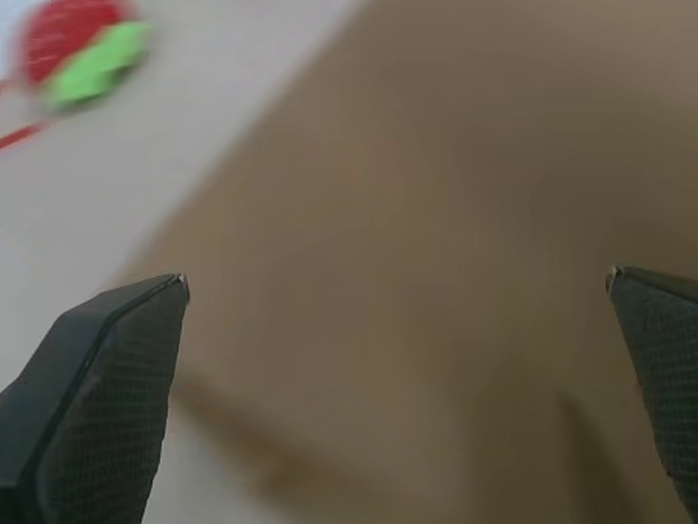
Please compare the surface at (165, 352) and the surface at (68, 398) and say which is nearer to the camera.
surface at (68, 398)
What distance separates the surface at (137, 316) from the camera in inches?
3.2
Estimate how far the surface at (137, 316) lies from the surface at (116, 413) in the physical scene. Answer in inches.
0.6
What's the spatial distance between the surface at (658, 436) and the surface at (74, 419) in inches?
3.1
